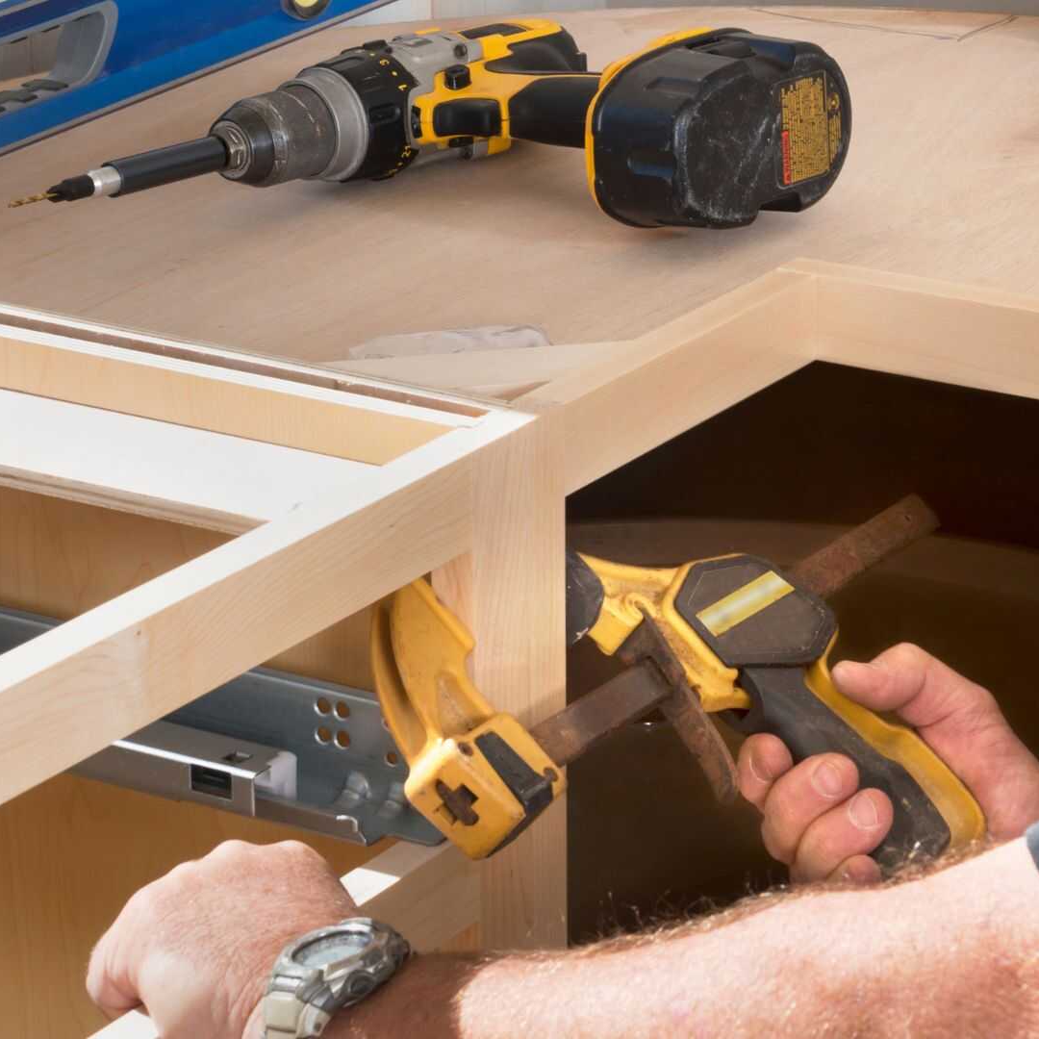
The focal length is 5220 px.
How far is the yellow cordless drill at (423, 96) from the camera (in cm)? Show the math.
Opposite edges: (75, 175), (824, 196)
Real size ≈ 31.7 cm
Size in the image = sqrt((824 - 75)^2 + (196 - 175)^2) = 749 px
Distance from the camera = focal length * real size / size in the image = 5220 * 31.7 / 749 = 220.9 cm
